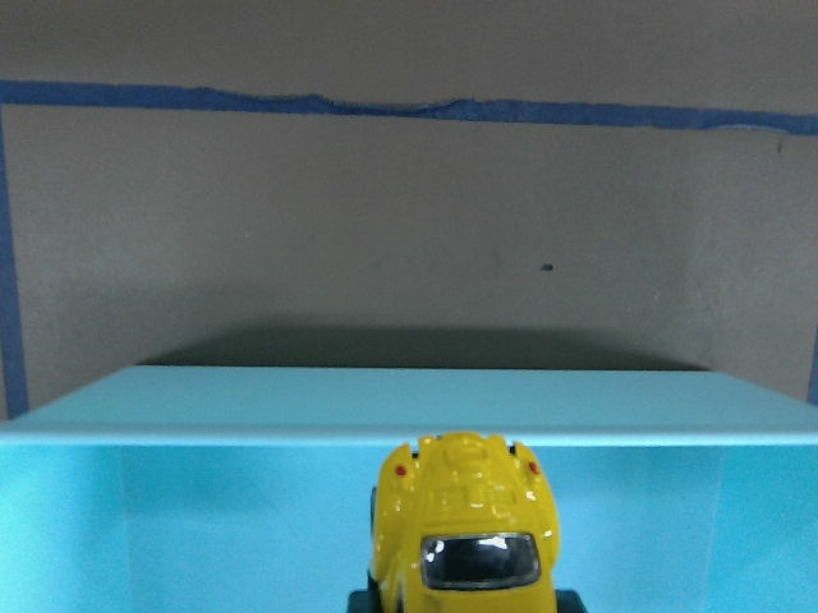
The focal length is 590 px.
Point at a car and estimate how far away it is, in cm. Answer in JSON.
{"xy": [464, 510], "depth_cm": 12.9}
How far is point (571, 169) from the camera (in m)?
0.28
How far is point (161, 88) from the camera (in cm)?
25.9
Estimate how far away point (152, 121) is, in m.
0.26
